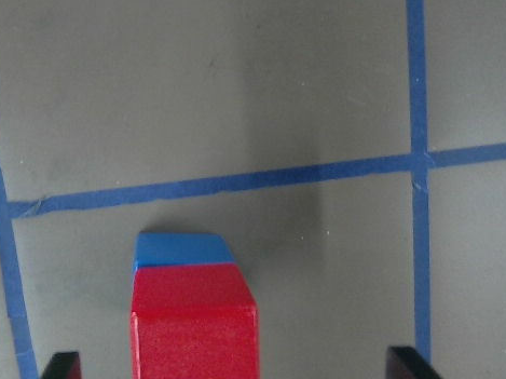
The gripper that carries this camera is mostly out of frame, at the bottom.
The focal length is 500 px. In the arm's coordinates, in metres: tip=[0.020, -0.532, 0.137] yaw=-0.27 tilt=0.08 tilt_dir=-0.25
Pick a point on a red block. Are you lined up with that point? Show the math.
Red block: pixel (194, 314)
Where the gripper would land: (217, 320)
Gap right in the picture ≈ -0.009 m
Gap up in the picture ≈ 0.002 m
Picture right, in the arm's axes = (cos(yaw), sin(yaw)) = (cos(-0.27), sin(-0.27)) = (0.964, -0.267)
Picture up, in the arm's axes = (-sin(yaw), cos(yaw)) = (0.267, 0.964)
Move = gap right * picture right + gap up * picture up = -0.009 * (0.964, -0.267) + 0.002 * (0.267, 0.964) = (-0.008, 0.004) m
New position = tip + move = (0.020, -0.532) + (-0.008, 0.004) = (0.012, -0.528) m
Distance to move = sqrt((-0.008)^2 + 0.004^2) = 0.009 m
Lined up (within 0.02 m)? 0.009 < 0.02, so yes
